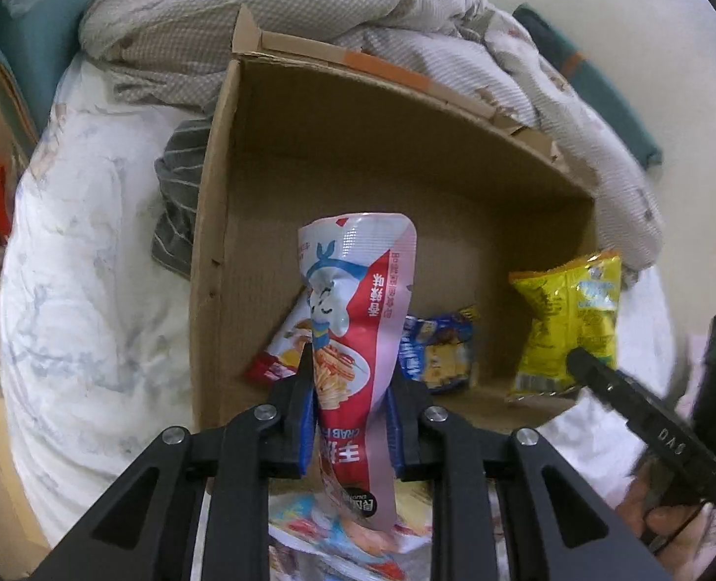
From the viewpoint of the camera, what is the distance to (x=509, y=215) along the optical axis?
27.7cm

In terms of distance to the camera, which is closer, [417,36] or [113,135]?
[113,135]

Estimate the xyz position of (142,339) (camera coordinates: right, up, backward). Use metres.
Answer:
(-0.153, -0.037, -0.175)

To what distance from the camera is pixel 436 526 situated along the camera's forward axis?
0.048m

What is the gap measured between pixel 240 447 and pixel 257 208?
161 mm

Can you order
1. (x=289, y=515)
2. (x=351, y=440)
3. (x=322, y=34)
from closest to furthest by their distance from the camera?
(x=351, y=440), (x=289, y=515), (x=322, y=34)

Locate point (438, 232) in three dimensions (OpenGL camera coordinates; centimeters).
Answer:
(6.7, 4.8, -24.4)

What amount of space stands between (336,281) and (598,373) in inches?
6.84

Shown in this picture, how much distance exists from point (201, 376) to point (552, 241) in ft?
0.944

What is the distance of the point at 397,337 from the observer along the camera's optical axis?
0.304 feet

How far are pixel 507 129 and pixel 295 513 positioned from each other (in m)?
0.414

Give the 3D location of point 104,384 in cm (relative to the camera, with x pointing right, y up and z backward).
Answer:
(-17.8, -6.9, -15.1)

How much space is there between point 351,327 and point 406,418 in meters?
0.030

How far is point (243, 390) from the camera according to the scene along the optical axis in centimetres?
18.6

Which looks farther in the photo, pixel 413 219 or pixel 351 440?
pixel 413 219

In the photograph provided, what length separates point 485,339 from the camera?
0.269 meters

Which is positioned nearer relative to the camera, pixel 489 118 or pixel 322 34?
pixel 322 34

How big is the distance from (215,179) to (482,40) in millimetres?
668

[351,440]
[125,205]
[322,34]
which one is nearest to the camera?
[351,440]

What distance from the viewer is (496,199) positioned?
251 mm

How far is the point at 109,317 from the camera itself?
16.8 centimetres

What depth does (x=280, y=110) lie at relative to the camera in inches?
5.04

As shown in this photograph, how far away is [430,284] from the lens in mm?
242
